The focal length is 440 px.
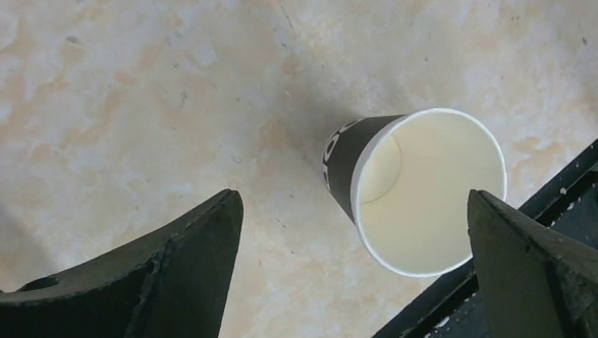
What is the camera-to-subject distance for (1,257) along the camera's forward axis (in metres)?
0.28

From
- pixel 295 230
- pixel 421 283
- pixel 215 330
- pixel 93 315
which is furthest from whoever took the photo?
pixel 421 283

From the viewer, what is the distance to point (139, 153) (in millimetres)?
290

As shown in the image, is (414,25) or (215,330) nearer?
(215,330)

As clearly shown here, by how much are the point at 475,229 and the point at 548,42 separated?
0.29m

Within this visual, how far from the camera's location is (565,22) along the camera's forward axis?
345 millimetres

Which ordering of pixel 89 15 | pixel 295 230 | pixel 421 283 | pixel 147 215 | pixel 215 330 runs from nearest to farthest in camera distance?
pixel 215 330 → pixel 89 15 → pixel 147 215 → pixel 295 230 → pixel 421 283

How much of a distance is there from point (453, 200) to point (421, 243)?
0.03m

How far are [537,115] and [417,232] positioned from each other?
0.18 metres

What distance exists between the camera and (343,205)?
10.18 inches

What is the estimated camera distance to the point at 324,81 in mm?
308

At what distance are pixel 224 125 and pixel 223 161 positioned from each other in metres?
0.02

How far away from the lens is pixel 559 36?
0.35 meters

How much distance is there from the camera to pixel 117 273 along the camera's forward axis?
85mm

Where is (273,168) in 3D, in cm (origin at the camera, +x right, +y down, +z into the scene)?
(-1.7, -0.1, 31.1)

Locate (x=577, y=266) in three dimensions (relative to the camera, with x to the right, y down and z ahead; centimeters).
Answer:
(5.3, 1.9, 7.9)

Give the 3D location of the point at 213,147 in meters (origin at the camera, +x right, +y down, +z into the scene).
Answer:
(-0.055, -0.015, 0.299)

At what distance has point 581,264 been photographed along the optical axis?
0.08m

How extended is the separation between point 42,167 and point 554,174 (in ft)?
1.28

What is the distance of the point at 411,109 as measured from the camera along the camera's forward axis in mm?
327

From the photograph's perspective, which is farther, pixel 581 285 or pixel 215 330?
pixel 215 330

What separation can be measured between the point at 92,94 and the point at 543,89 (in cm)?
34.1
